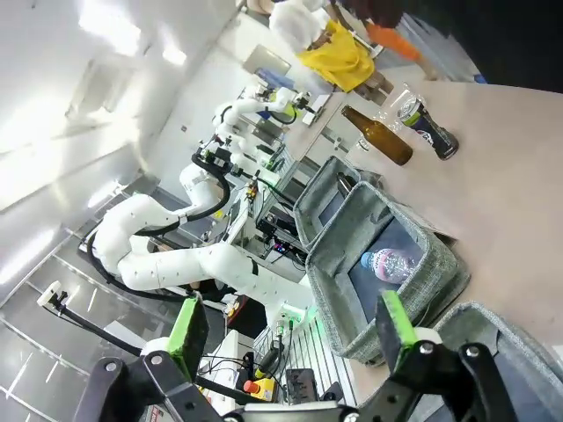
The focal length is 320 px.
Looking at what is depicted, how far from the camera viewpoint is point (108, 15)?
2.00 meters

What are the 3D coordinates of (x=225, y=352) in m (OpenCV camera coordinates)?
(-0.231, 0.543, 1.202)

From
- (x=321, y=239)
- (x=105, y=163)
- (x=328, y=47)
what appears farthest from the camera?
(x=105, y=163)

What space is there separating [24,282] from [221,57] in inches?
184.09

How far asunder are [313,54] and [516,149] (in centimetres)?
217.3

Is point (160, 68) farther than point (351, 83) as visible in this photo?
Yes

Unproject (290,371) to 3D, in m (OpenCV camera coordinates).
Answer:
(0.020, 0.385, 0.738)

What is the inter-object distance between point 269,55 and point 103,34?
3.95m

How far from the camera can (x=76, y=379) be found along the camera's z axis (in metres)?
2.08

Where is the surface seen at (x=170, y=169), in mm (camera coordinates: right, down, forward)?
(-1924, -831, 5198)

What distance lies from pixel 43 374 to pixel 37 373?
0.189ft

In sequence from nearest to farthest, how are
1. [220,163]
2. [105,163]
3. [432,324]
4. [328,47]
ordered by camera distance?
[432,324]
[220,163]
[328,47]
[105,163]

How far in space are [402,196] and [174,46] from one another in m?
3.94

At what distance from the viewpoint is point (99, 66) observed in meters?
2.32

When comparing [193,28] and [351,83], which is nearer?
[351,83]

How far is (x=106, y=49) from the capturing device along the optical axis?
2264 millimetres

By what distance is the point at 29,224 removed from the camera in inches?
89.88

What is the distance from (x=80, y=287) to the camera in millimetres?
2913

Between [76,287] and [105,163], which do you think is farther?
[105,163]

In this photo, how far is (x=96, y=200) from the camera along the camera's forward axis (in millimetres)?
3527

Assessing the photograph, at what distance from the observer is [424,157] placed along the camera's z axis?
25.80 inches

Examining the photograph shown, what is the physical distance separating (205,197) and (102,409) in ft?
3.57

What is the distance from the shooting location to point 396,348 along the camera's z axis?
0.356 feet
